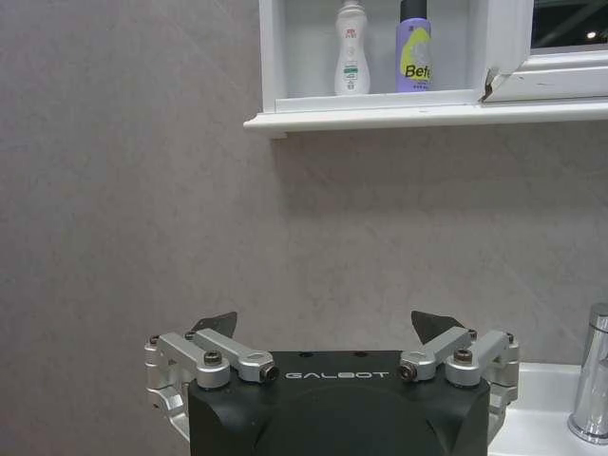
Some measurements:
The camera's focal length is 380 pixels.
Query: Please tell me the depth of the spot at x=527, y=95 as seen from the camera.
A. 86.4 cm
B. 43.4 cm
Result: B
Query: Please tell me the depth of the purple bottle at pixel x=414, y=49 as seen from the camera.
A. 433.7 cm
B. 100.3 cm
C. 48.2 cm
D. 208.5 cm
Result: C
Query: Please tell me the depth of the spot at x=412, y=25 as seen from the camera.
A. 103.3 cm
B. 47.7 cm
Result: B
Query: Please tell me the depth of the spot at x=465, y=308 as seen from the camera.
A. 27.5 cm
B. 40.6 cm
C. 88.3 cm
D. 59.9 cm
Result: D
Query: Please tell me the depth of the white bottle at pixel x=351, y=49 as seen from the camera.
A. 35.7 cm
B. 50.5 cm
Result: B
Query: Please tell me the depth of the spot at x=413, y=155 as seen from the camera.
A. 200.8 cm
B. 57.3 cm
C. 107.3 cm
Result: B
